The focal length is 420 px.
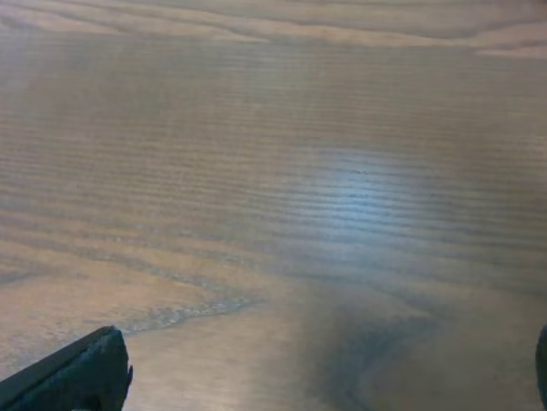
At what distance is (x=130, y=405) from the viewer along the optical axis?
0.600 feet

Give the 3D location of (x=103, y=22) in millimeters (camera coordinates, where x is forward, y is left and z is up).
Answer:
(322, 122, 133)

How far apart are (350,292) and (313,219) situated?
4.3 cm

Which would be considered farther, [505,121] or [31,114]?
[31,114]

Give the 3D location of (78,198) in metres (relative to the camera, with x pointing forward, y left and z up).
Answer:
(0.242, 0.104, 0.004)

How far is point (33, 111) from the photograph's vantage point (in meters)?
0.28

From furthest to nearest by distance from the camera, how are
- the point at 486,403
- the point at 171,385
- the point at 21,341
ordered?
the point at 21,341, the point at 171,385, the point at 486,403

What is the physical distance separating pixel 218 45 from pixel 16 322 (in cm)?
20.1

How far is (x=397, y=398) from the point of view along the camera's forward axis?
0.17m

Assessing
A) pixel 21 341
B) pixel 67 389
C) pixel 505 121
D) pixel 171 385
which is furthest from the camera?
pixel 505 121

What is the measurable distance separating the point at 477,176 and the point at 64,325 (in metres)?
0.21

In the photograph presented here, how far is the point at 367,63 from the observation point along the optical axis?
0.877ft

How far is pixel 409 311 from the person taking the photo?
0.605ft

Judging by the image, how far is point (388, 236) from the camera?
20.4 centimetres

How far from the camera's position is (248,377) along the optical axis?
18.1cm

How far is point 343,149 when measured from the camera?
235 mm

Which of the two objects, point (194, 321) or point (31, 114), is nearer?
point (194, 321)

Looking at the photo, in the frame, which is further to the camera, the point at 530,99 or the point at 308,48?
the point at 308,48

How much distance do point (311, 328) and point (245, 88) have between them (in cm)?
15.6

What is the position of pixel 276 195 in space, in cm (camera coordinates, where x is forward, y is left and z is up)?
(22.6, -0.3, 0.6)

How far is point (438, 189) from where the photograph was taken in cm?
21.3

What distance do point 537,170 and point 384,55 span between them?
0.392 feet

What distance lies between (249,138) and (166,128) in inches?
2.04
